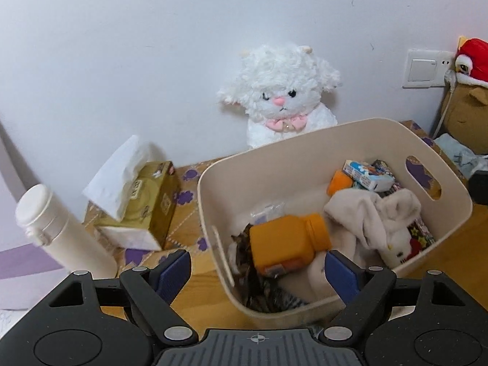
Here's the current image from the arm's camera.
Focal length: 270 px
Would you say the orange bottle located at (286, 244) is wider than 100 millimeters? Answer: nope
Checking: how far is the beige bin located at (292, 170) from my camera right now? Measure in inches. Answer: 14.7 inches
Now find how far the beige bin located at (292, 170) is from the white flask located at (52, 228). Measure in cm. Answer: 31.8 centimeters
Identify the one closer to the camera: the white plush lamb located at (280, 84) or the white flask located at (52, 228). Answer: the white flask
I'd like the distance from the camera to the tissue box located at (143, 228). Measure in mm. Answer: 342 millimeters
